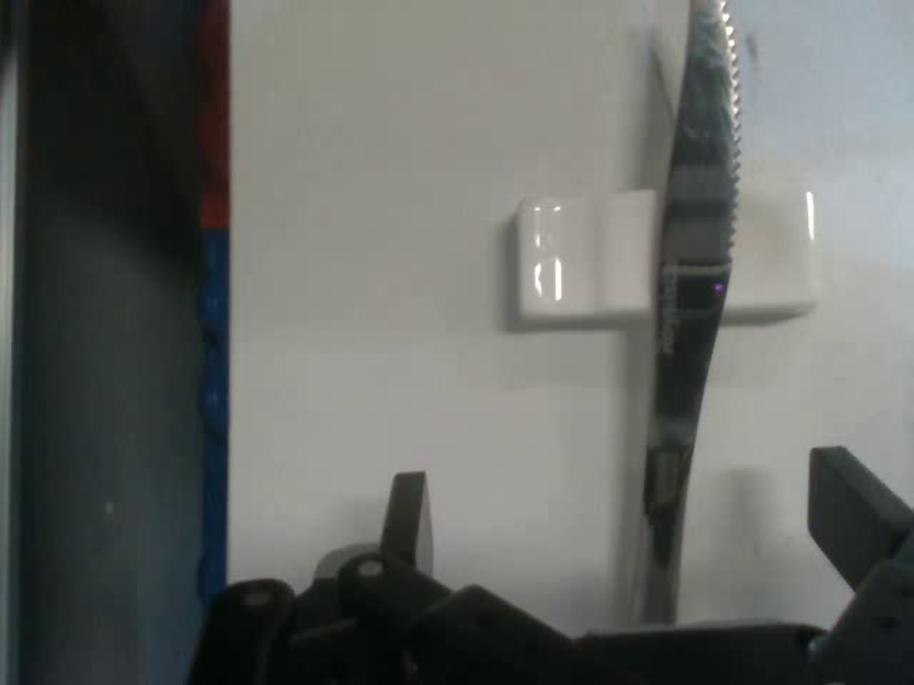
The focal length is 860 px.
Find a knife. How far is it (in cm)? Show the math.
Location: (694, 287)
Edges: (656, 308), (721, 314)
Apparent span = √((721 − 656)² + (314 − 308)²) = 65 px
Physical span ≈ 1.6 cm
Depth = focal length × physical span / apparent span = 860 × 1.6 / 65 = 21.2 cm
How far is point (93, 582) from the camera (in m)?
0.55
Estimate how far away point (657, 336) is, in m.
0.22
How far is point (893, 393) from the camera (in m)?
0.22
